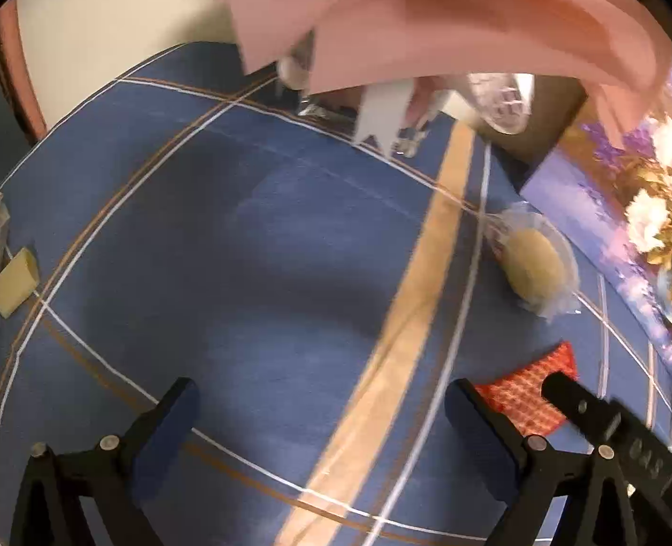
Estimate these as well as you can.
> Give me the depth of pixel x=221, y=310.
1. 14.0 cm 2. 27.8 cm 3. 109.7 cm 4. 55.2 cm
1
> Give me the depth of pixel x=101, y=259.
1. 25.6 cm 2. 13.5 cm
2
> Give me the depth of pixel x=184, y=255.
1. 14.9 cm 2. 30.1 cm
1
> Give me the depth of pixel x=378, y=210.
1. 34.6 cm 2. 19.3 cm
2
